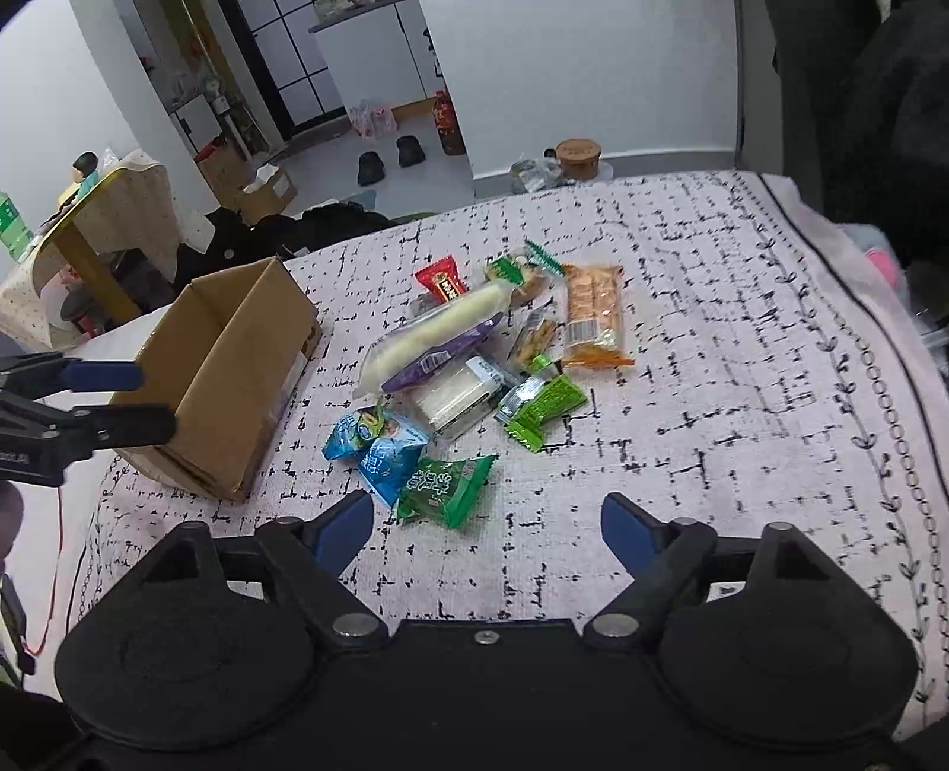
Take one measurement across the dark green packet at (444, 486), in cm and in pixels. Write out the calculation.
Physical span ≈ 4.2 cm
Edges: (414, 472), (475, 502)
Span in the image = √((475 − 414)² + (502 − 472)²) = 68 px
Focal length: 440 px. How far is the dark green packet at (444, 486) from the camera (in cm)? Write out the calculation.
Distance = focal length × physical span / span in the image = 440 × 4.2 / 68 = 27.2 cm
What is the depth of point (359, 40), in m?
1.80
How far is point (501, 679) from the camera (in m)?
0.05
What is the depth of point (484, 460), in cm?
27.6
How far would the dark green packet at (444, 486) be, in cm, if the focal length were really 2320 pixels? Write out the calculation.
Distance = focal length × physical span / span in the image = 2320 × 4.2 / 68 = 143.3 cm
